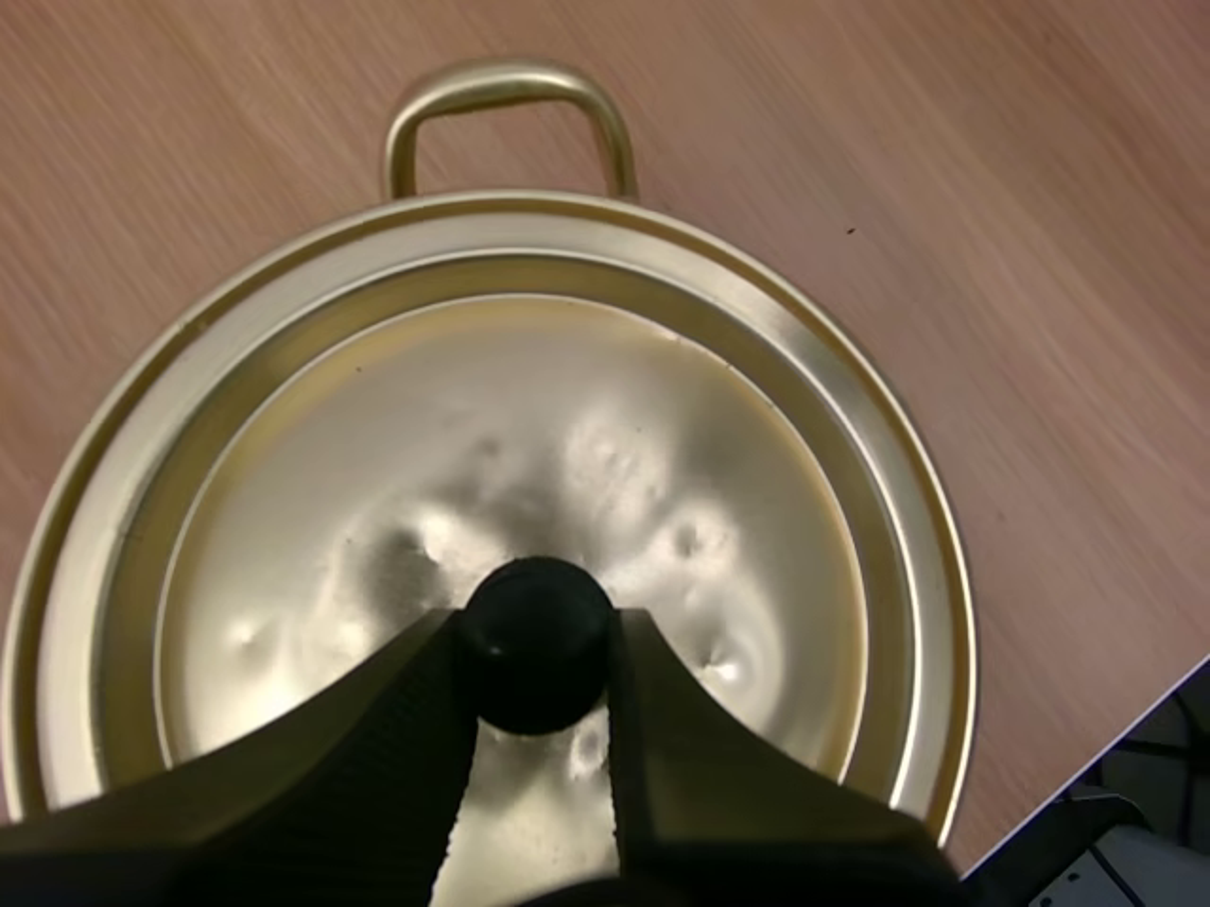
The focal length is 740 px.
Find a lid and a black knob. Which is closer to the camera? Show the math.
Lid: pixel (456, 386), depth: about 14.9 cm
Black knob: pixel (535, 618), depth: about 11.7 cm
Depths: 11.7 < 14.9
Closer: black knob
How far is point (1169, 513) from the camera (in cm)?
24.0
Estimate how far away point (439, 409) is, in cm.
14.8
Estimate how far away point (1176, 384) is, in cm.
24.8
